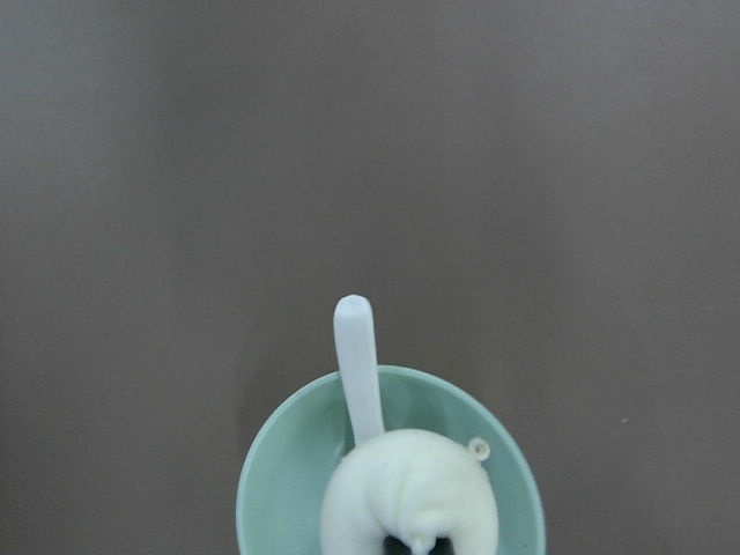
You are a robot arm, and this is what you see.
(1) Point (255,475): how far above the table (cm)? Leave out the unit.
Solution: 4
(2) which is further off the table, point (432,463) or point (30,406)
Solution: point (432,463)
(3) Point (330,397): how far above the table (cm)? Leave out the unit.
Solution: 4
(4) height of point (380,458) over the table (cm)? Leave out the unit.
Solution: 7
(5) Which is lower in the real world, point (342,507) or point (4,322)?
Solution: point (4,322)
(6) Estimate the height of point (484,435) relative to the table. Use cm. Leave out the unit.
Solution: 4
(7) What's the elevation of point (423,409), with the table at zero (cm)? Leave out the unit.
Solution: 3
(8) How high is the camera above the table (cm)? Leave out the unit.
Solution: 29
